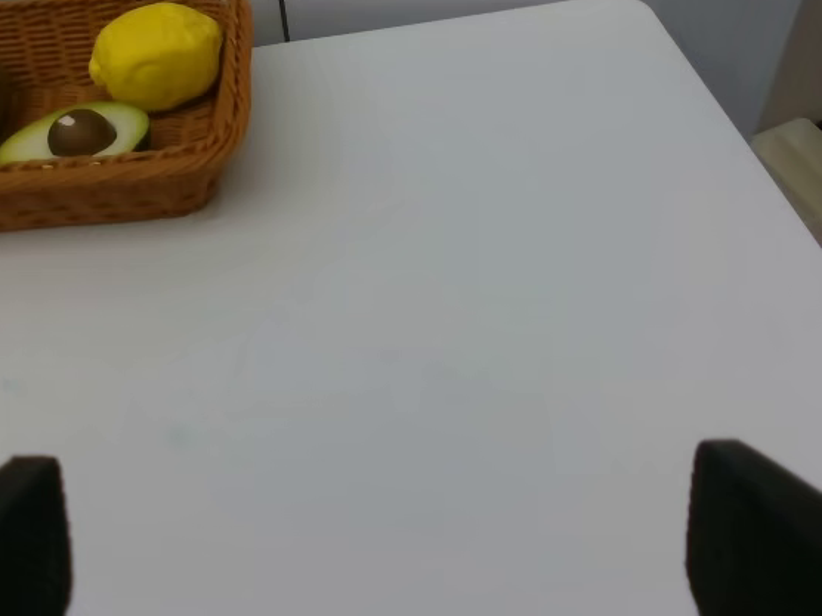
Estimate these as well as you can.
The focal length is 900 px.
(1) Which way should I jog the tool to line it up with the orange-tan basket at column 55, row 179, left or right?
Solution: left
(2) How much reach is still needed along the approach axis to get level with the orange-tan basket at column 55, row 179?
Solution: 0.382 metres
